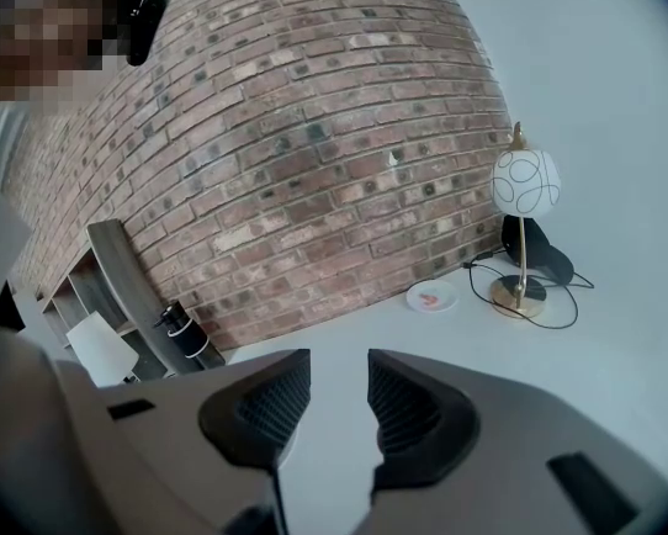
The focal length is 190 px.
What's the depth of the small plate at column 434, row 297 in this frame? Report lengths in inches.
~19.7 in
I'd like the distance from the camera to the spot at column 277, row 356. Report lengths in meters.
~0.096 m
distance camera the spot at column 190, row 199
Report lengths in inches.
~16.4 in
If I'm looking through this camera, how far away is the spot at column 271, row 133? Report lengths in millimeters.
~387 mm
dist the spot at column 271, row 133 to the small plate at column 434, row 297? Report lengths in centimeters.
~62.2 cm
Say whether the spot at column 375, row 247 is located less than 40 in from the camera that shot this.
yes
